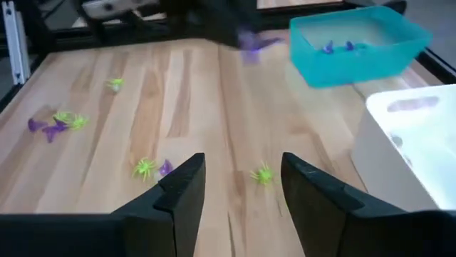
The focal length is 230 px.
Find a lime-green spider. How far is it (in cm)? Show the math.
Location: (263, 175)
Edges: (256, 179), (271, 169)
Apparent size = √((271 − 256)² + (179 − 169)²) = 18 px
True size ≈ 2.2 cm
Distance = focal length × true size ÷ apparent size = 230 × 2.2 ÷ 18 = 28.1 cm
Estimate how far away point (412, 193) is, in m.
0.18
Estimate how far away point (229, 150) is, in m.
0.30
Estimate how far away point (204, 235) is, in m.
0.23
